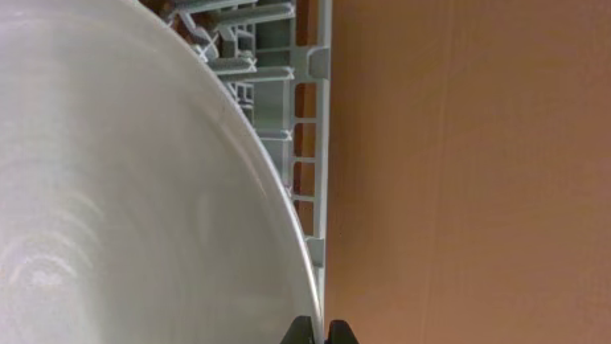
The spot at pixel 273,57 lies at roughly 430 millimetres from the camera.
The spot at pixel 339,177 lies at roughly 489 millimetres from the camera.
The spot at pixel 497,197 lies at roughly 414 millimetres from the camera.
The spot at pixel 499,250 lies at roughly 421 millimetres from the camera.
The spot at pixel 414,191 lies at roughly 452 millimetres from the camera.
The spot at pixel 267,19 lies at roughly 397 millimetres from the camera.
